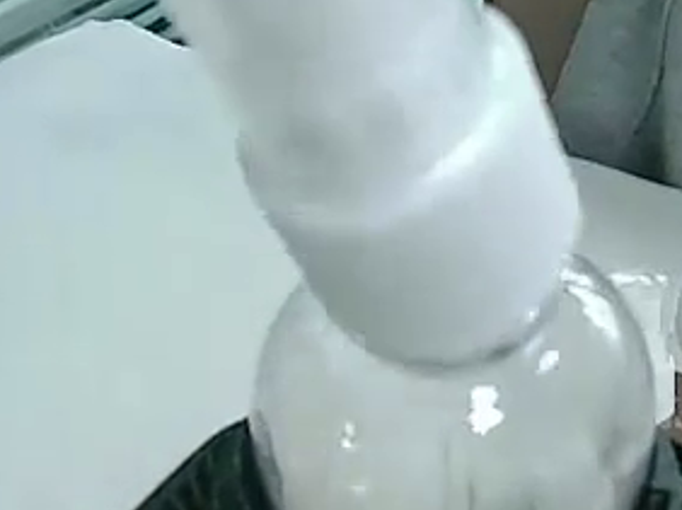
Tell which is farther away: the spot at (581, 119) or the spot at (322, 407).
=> the spot at (581, 119)
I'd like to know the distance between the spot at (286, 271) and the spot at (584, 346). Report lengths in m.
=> about 0.446 m
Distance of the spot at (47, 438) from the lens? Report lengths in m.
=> about 0.484 m
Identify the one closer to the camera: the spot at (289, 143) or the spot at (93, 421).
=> the spot at (289, 143)
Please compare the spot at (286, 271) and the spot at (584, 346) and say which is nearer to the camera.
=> the spot at (584, 346)
